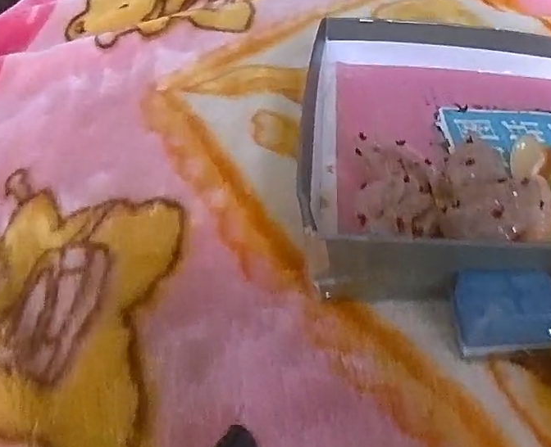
Q: What depth would a depth sensor at the camera report for pixel (85, 106), in mm? Roughly is fine.
A: 355 millimetres
Q: Can you tell me which is farther away, pixel (494, 100) or pixel (312, 188)?
A: pixel (494, 100)
Q: Of pixel (495, 124) and pixel (504, 313), which is a longer way from the camera?
A: pixel (495, 124)
Q: I want to know how far pixel (101, 345) is from the camera. Measure in mm. Roughly is fine.
A: 202 millimetres
Q: In this picture, how far from the camera is pixel (458, 358), in mm? Roughly is fine.
A: 184 millimetres
